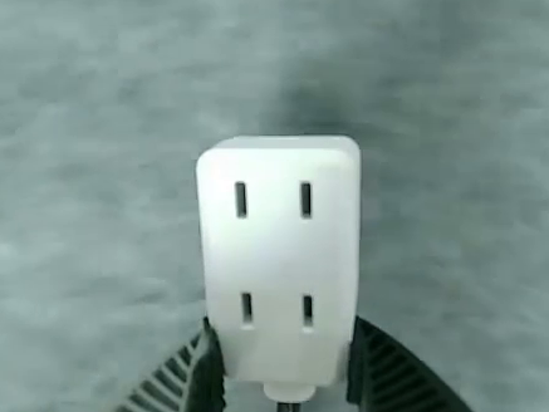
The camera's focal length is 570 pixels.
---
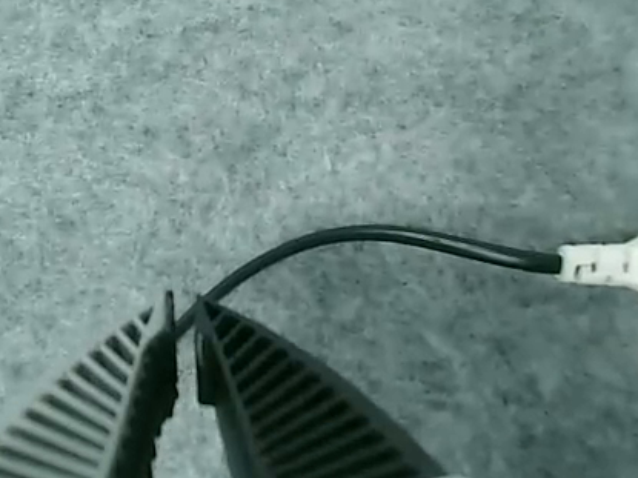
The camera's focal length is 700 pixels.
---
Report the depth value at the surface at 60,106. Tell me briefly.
Close to 16.8 centimetres.
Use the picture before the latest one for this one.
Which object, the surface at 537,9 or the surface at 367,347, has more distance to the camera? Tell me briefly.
The surface at 537,9 is deeper.
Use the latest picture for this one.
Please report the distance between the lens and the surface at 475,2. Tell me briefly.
18.0 centimetres or so.
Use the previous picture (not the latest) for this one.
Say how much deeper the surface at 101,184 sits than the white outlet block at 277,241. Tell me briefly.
Roughly 3.5 centimetres farther from the camera.
